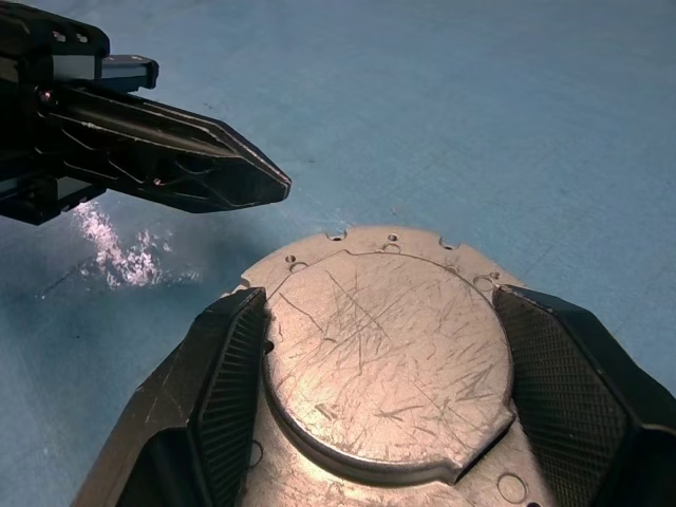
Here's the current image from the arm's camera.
- Based on this photo, what's the distance between the lid at [387, 358] and pixel [59, 370]?
1) 13.1cm
2) 28.5cm
3) 19.3cm
4) 8.9cm
- 1)
- Camera distance of the lid at [387, 358]?
1) 17.3cm
2) 8.9cm
- 2)
- Please report the distance between the lens and pixel [21, 258].
1) 46.6cm
2) 19.8cm
3) 30.4cm
- 2)
- Need depth of pixel [59, 370] from the camera.
1) 15.3cm
2) 22.0cm
- 1)
- Need depth of pixel [94, 275] from the camera.
1) 3.6cm
2) 6.2cm
3) 10.7cm
4) 18.5cm
- 4)
- In terms of depth, which comes first from the camera: pixel [357, 286] or pixel [286, 235]?
1) pixel [357, 286]
2) pixel [286, 235]
- 1)
- Camera-wise, pixel [501, 190] or pixel [69, 22], which is closer?
1) pixel [501, 190]
2) pixel [69, 22]
- 2)
- Measure how far pixel [21, 258] and pixel [286, 235] are from each other.
1) 6.6cm
2) 12.8cm
- 2)
